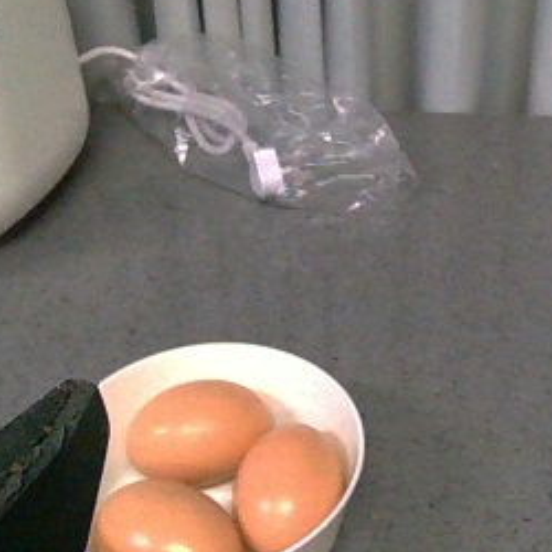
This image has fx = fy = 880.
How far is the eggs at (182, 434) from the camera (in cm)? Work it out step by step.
Real size ≈ 5.6 cm
Endpoints: (126, 434), (263, 434)
Apparent size = 263 - 126 = 137 px
Distance from the camera = focal length × real size / apparent size = 880 × 5.6 / 137 = 36.0 cm
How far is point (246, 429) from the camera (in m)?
0.356
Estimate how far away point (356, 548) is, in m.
0.348
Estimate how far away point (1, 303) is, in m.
0.491
